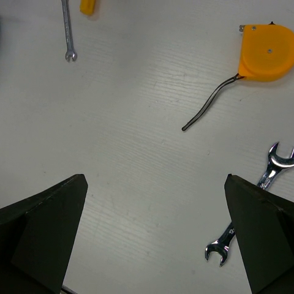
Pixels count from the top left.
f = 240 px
Right now, the orange tape measure at 270,51 is 18.9 centimeters from the gripper tips.
Along the tool axis, the small wrench at 68,31 sits beyond the tool tip by 25.6 centimeters.
The z-distance from the camera to the larger shiny wrench at 266,179 is 24.8 centimeters.
In the left-right direction, the small wrench at 68,31 is displaced from the claw by 12.1 centimeters to the left.
